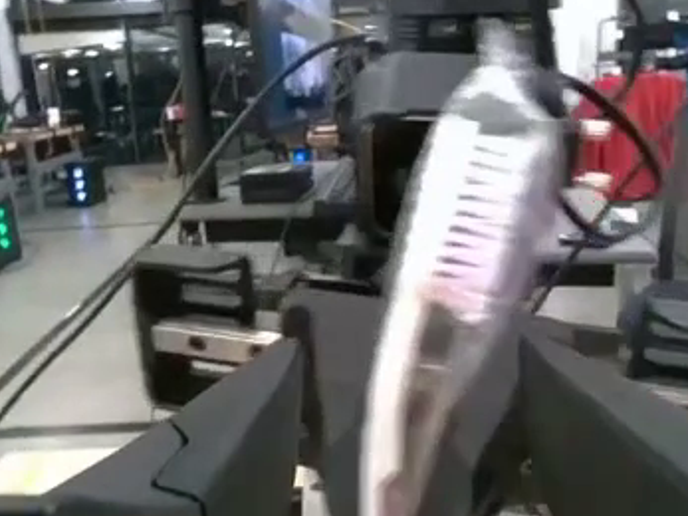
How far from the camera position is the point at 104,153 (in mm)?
5536

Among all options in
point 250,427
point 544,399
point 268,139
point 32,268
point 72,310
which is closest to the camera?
point 250,427

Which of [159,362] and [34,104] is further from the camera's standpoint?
[34,104]

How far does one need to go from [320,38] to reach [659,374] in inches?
50.12

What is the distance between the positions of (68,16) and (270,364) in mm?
5930

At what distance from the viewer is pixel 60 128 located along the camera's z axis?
5385mm

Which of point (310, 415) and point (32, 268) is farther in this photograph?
point (32, 268)

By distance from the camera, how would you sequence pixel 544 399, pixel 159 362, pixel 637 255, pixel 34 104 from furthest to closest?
pixel 34 104
pixel 637 255
pixel 159 362
pixel 544 399

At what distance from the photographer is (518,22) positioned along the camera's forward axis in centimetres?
22.5

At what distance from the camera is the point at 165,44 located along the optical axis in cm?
539.5

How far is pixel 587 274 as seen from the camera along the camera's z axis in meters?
0.992

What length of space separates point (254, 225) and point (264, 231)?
0.019 m

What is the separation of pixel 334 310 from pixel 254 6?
0.917 meters

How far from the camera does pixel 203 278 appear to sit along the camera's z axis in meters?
0.207

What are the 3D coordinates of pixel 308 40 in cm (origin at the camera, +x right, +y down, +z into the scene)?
(-7.0, -43.0, 126.1)

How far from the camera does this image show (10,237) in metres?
4.405

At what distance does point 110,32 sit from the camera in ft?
17.351

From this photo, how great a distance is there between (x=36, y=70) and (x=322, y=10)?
15.533ft

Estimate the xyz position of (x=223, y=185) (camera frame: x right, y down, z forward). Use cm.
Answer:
(-22.0, -13.2, 117.1)

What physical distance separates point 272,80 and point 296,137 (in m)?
0.120

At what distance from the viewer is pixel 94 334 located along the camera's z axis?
10.795ft

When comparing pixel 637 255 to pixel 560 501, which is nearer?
pixel 560 501

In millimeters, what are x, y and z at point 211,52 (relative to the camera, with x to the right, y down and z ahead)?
(-236, -365, 1133)
